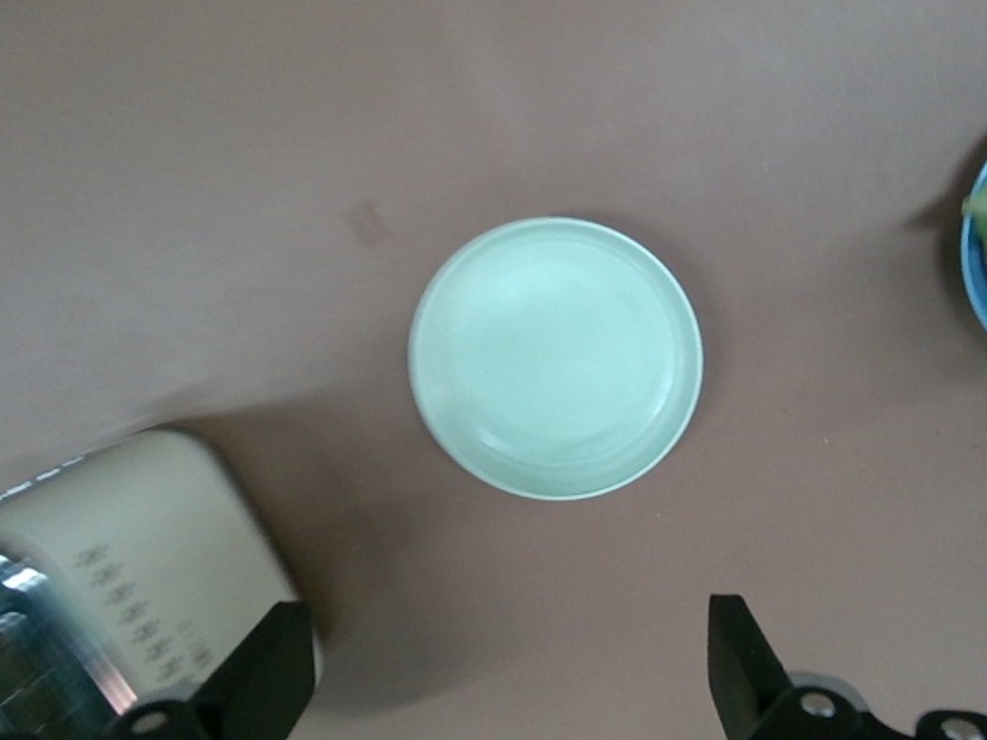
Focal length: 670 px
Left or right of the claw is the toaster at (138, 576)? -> left
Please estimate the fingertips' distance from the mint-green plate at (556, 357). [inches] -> about 12.4in
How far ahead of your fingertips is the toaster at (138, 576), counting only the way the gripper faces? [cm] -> about 21.7cm
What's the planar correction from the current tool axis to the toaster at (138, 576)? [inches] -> left 9.3in; down 3.3in
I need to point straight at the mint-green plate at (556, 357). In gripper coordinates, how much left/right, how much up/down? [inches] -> right 0.4in; up 1.4in
